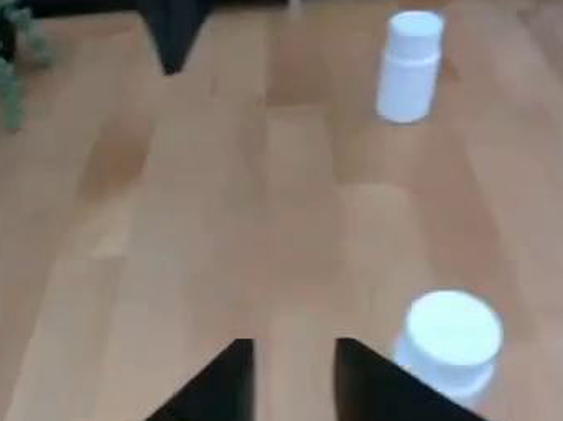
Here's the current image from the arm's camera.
Tell me if the small white cylindrical bottle at (409, 63) would slide into a 9 cm opening without touching the sides.
[A] Yes
[B] No
Answer:
[A] Yes
Length of the small white cylindrical bottle at (409, 63) (longest side)?
[A] 7.6 cm
[B] 17.8 cm
[C] 11.6 cm
Answer:
[A] 7.6 cm
Camera-to-small white cylindrical bottle at (409, 63) range?
[A] 36.6 cm
[B] 24.7 cm
Answer:
[A] 36.6 cm
